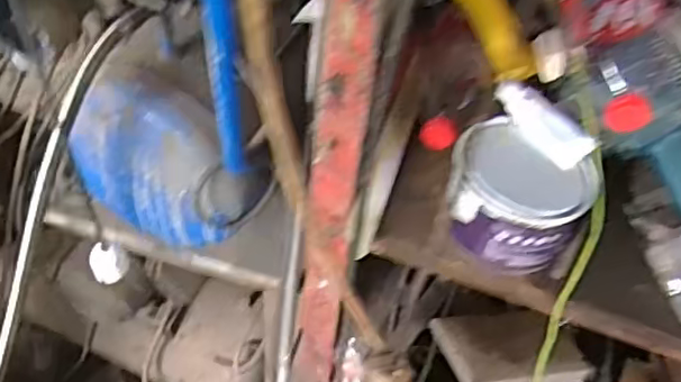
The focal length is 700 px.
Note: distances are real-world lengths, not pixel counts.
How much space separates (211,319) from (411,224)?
615 mm

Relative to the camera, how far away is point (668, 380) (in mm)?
829

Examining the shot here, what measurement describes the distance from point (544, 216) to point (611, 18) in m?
0.236

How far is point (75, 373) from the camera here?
1.433m

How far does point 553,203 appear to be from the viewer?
641 millimetres

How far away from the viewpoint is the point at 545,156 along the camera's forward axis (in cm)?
64.5

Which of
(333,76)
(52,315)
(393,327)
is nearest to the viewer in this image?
(333,76)

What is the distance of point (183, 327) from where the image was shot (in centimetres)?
121.1

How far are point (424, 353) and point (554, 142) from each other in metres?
0.311

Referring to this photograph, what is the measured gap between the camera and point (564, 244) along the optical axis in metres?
0.652

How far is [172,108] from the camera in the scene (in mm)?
669

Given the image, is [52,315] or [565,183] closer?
[565,183]

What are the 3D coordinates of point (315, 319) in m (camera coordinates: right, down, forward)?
(-0.031, 0.159, 0.862)

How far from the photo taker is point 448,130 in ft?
2.265

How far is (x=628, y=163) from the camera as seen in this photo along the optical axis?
729 millimetres

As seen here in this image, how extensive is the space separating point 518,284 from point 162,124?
1.211 ft

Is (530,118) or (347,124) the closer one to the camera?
(347,124)

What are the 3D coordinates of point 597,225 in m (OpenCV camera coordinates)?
(0.229, 0.031, 0.624)

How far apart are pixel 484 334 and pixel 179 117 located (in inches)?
16.89

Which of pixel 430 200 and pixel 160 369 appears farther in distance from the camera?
pixel 160 369

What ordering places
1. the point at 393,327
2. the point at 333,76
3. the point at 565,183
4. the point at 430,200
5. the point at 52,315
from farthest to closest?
the point at 52,315, the point at 393,327, the point at 430,200, the point at 565,183, the point at 333,76

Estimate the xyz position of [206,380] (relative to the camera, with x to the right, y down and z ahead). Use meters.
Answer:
(-0.240, 0.339, 1.252)

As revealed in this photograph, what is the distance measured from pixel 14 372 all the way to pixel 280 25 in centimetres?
103.3
